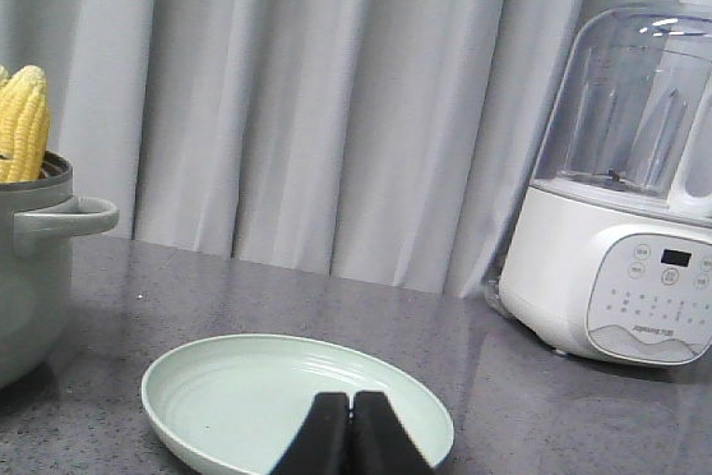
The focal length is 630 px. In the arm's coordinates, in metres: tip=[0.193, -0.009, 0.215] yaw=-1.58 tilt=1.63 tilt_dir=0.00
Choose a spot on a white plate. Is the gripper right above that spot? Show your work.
White plate: at (227, 397)
Spot straight below the gripper: below the picture
Error right in the picture ≈ -0.058 m
Error up in the picture ≈ 0.280 m
Picture right, in the arm's axes = (cos(yaw), sin(yaw)) = (cos(-1.58), sin(-1.58)) = (-0.009, -1.000)
Picture up, in the arm's axes = (-sin(yaw), cos(yaw)) = (1.000, -0.009)
Move = error right × picture right + error up × picture up = -0.058 × (-0.009, -1.000) + 0.280 × (1.000, -0.009) = (0.281, 0.055) m
New position = tip + move = (0.193, -0.009) + (0.281, 0.055) = (0.474, 0.046) m
Length of the move = √(0.281² + 0.055²) = 0.286 m
Lined up (within 0.02 m)? 0.286 ≥ 0.02, so no
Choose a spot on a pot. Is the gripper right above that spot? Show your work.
Pot: at (9, 231)
Spot straight below the gripper: below the picture
Error right in the picture ≈ -0.175 m
Error up in the picture ≈ 0.225 m
Picture right, in the arm's axes = (cos(yaw), sin(yaw)) = (cos(-1.58), sin(-1.58)) = (-0.009, -1.000)
Picture up, in the arm's axes = (-sin(yaw), cos(yaw)) = (1.000, -0.009)
Move = error right × picture right + error up × picture up = -0.175 × (-0.009, -1.000) + 0.225 × (1.000, -0.009) = (0.227, 0.173) m
New position = tip + move = (0.193, -0.009) + (0.227, 0.173) = (0.420, 0.164) m
Length of the move = √(0.227² + 0.173²) = 0.285 m
Lined up (within 0.02 m)? 0.285 ≥ 0.02, so no
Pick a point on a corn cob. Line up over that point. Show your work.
Corn cob: at (3, 144)
Spot straight below the gripper: below the picture
Error right in the picture ≈ -0.216 m
Error up in the picture ≈ 0.300 m
Picture right, in the arm's axes = (cos(yaw), sin(yaw)) = (cos(-1.58), sin(-1.58)) = (-0.009, -1.000)
Picture up, in the arm's axes = (-sin(yaw), cos(yaw)) = (1.000, -0.009)
Move = error right × picture right + error up × picture up = -0.216 × (-0.009, -1.000) + 0.300 × (1.000, -0.009) = (0.302, 0.213) m
New position = tip + move = (0.193, -0.009) + (0.302, 0.213) = (0.495, 0.204) m
Length of the move = √(0.302² + 0.213²) = 0.370 m
Lined up to begin with (within 0.02 m)? 0.370 ≥ 0.02, so no
